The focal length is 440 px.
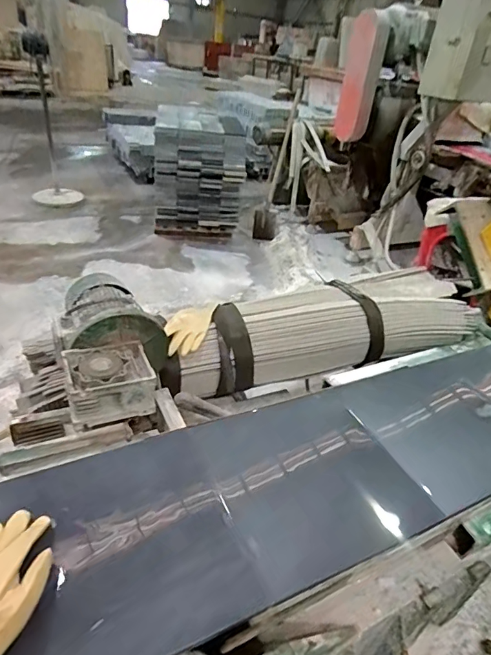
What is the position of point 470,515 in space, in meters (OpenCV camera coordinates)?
(0.349, 0.291, 0.675)

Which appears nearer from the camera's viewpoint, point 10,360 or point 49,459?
point 49,459

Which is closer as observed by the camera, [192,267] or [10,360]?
[10,360]

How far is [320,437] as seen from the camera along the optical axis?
0.79 meters

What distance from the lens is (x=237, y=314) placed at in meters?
1.23

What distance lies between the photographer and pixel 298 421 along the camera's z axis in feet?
2.65

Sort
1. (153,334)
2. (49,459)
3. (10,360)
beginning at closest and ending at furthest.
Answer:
1. (49,459)
2. (153,334)
3. (10,360)

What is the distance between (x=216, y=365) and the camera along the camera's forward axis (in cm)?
110.7

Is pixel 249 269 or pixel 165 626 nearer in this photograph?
pixel 165 626

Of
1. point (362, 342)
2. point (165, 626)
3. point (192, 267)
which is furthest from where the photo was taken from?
point (192, 267)

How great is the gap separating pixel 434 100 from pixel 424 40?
0.30 m

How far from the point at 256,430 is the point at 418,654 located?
56.1 cm

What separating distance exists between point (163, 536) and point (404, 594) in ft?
1.40

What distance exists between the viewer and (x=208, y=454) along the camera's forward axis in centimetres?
72.1

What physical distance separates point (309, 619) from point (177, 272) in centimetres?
229.2

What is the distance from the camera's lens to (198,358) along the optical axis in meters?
1.10

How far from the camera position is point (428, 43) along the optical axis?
7.543 ft

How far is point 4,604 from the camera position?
450 millimetres

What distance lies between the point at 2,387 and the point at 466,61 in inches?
103.79

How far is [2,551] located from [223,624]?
10.83 inches

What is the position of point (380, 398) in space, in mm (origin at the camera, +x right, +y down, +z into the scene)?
(283, 149, 909)

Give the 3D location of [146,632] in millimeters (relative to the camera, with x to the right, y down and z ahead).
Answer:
(-114, 352, 503)

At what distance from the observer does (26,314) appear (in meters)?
2.19
